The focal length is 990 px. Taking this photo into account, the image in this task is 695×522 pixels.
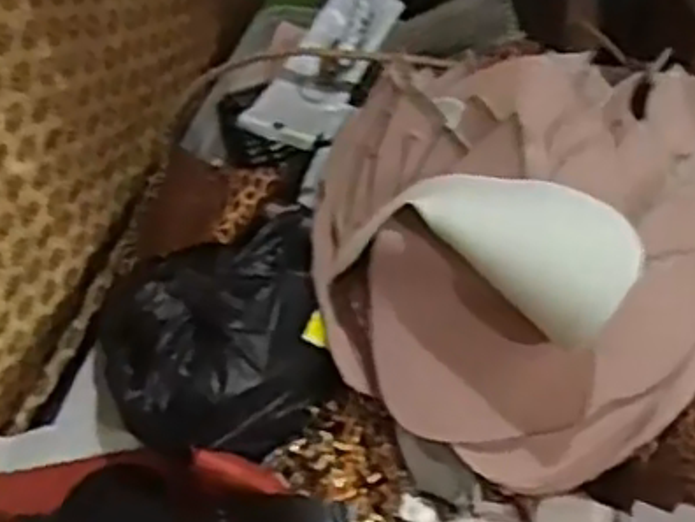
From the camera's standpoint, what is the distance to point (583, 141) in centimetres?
51.3

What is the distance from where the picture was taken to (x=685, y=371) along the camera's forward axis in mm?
484

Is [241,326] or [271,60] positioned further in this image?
[271,60]

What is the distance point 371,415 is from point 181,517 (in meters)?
0.113

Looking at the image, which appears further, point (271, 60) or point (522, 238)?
point (271, 60)

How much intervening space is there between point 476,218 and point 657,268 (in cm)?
10.5

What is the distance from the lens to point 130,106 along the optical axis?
0.621 metres

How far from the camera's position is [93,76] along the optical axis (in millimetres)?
558

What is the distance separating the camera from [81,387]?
59.5cm

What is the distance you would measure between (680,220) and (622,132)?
2.37 inches

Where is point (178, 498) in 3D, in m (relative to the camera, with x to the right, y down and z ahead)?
(-0.088, 0.123, 0.512)

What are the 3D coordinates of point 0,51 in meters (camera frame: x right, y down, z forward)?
(-0.162, -0.098, 0.467)

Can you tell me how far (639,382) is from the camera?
0.476m

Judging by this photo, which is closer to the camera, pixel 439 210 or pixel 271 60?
pixel 439 210

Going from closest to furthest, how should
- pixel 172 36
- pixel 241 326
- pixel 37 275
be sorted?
pixel 241 326 → pixel 37 275 → pixel 172 36

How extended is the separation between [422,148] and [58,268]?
0.227 meters

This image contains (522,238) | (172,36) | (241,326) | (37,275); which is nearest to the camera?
(522,238)

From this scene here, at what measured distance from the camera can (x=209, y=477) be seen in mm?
500

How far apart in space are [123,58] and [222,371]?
21.0cm

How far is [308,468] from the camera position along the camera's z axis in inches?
20.48

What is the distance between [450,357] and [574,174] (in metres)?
0.112

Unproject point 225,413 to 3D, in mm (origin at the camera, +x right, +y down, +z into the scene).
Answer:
(-62, 77, 497)

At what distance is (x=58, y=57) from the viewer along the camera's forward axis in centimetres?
51.6
